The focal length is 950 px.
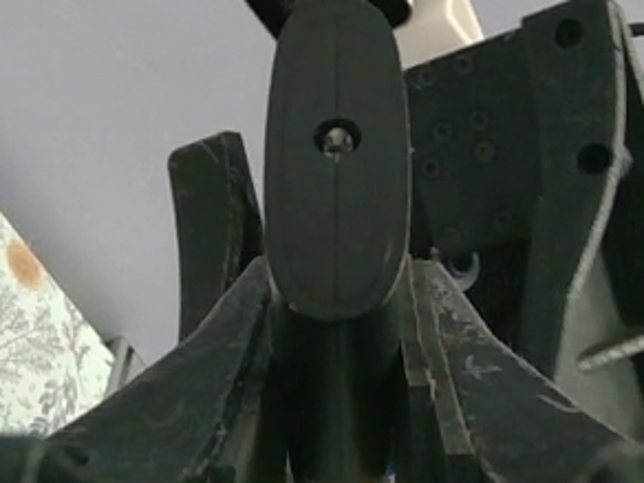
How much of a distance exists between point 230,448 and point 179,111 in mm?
700

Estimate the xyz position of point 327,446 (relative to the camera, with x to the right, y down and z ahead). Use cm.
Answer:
(0.1, 2.3, 11.1)

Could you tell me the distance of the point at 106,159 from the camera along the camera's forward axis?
30.67 inches

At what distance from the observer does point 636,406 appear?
8.02 inches

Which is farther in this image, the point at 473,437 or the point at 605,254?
the point at 605,254

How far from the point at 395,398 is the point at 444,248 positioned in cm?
13.7

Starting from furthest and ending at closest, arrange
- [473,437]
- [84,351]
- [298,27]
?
[84,351]
[298,27]
[473,437]

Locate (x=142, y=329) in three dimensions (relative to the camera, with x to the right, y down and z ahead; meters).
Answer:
(-0.160, 0.078, 0.871)

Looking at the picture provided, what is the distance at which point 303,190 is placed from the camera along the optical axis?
95 mm

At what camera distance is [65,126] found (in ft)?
2.507

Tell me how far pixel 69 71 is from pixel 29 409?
0.836ft

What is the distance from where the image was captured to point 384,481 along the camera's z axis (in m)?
0.124

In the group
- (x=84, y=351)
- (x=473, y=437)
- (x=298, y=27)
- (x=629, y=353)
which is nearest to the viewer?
(x=473, y=437)

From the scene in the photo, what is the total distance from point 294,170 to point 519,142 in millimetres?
145

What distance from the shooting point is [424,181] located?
0.793ft

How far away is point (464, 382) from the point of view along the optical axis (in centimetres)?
9.4

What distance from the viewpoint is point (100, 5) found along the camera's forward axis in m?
0.714

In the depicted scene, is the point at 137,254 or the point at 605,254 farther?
the point at 137,254

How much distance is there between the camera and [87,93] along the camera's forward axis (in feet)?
2.460

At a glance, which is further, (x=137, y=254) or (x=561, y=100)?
(x=137, y=254)

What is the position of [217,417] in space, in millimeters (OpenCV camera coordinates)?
(-9, 15, 85)

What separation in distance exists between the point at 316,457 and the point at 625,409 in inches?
4.20
